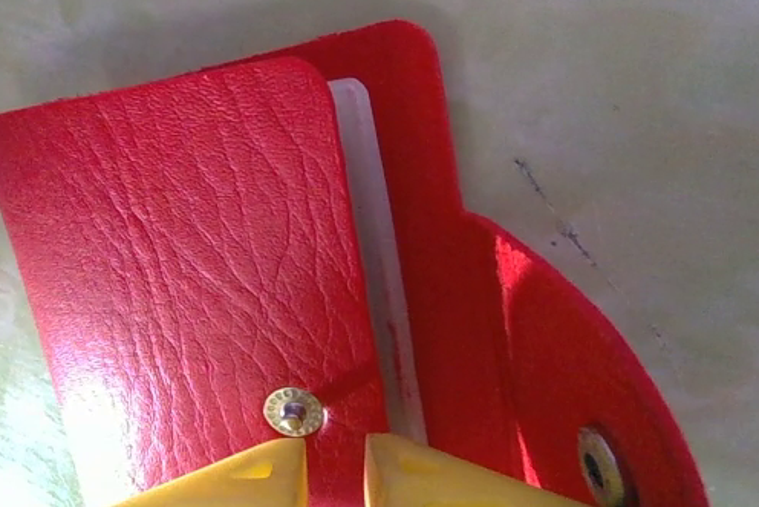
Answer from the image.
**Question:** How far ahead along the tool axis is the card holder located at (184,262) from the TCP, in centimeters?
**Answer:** Along the gripper's pointing direction, the card holder located at (184,262) lies ahead of the fingertips by 1.4 centimeters.

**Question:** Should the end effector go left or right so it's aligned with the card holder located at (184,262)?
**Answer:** With the gripper as reference, the card holder located at (184,262) sits to the left.

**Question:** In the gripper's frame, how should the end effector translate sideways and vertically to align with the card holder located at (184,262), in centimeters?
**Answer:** The alignment correction needed for the card holder located at (184,262) in the gripper frame is 2.4 centimeters left and 2.9 centimeters up.

